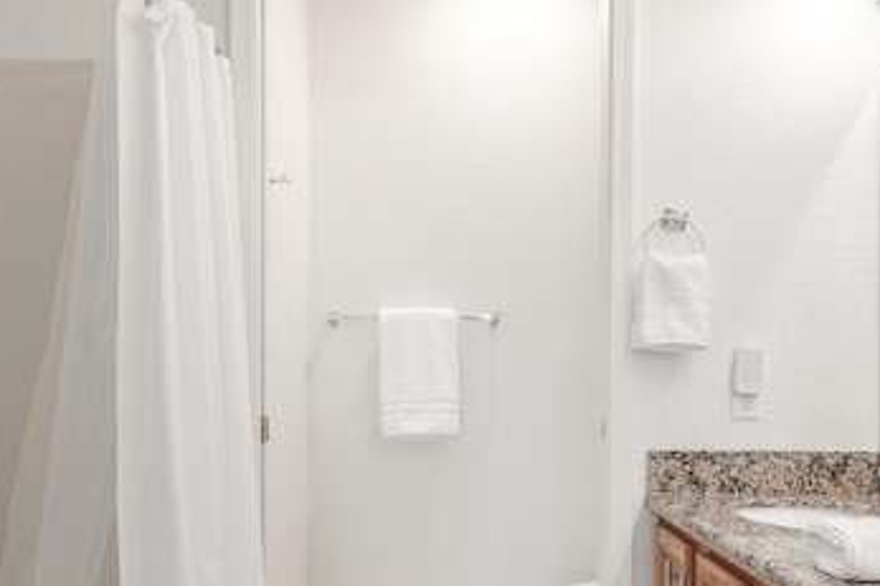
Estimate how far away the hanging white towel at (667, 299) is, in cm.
177.7
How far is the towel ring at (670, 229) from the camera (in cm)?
184.5
